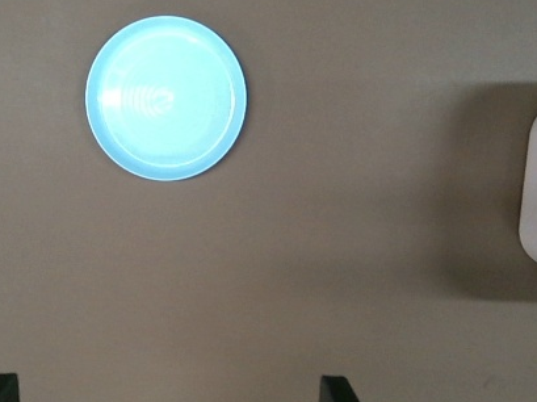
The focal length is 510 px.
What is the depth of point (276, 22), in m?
0.579
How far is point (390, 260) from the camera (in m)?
0.614
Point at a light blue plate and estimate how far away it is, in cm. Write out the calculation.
Pixel: (166, 88)
Edges: (108, 40), (224, 155)
Size in the image = sqrt((224 - 108)^2 + (155 - 40)^2) = 163 px
Physical size: about 18.6 cm
Distance from the camera = focal length * physical size / size in the image = 510 * 18.6 / 163 = 58.2 cm
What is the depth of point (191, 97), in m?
0.590
